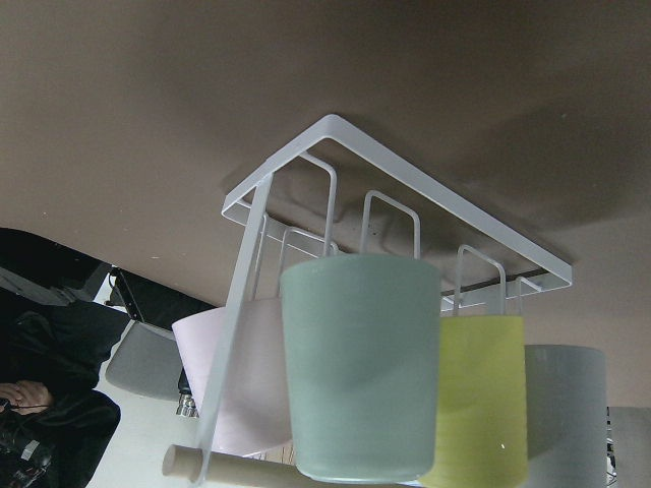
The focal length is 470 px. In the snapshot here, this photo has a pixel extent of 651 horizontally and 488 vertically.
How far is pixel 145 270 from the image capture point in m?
0.52

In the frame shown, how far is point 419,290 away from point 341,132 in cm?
9.2

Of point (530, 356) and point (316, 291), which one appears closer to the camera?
point (316, 291)

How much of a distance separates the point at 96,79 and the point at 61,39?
2.6 centimetres

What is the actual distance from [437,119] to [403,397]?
132 millimetres

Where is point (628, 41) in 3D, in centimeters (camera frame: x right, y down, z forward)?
(11.3, -7.7, 17.6)

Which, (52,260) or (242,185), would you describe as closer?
(242,185)

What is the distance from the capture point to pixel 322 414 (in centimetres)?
17.9

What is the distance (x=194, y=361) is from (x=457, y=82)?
0.664 ft

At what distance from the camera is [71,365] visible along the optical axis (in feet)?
4.23

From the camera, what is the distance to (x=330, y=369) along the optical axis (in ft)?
0.59

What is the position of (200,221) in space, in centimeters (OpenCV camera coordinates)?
(-10.1, -2.1, 38.2)

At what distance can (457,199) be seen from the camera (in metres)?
0.28

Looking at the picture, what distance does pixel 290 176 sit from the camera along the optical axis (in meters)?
0.30

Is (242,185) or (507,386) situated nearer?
(507,386)

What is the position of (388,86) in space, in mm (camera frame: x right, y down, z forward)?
(28, -73, 217)

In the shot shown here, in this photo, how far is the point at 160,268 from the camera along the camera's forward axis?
1.669 feet

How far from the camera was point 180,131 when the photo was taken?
0.907 feet

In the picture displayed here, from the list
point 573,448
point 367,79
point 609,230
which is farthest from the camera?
point 609,230

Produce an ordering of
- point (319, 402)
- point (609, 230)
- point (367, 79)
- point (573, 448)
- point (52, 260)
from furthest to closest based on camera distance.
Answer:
point (52, 260) > point (609, 230) > point (573, 448) > point (367, 79) > point (319, 402)

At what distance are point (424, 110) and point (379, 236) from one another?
0.14 meters

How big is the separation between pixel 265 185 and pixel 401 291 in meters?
0.12

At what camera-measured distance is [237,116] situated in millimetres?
255
